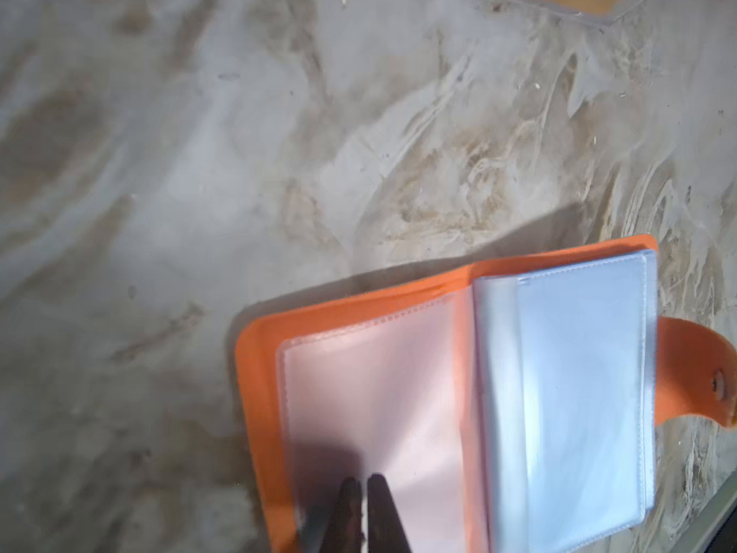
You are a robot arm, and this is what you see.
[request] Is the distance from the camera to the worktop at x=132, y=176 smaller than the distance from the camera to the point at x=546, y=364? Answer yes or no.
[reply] yes
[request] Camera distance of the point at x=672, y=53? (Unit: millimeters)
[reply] roughly 182 millimeters
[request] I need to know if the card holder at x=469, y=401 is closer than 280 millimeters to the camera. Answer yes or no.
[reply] yes
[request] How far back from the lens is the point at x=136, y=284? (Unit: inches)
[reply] roughly 2.8 inches
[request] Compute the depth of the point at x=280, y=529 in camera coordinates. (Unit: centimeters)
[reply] roughly 8.4 centimeters
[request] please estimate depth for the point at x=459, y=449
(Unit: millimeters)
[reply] roughly 112 millimeters
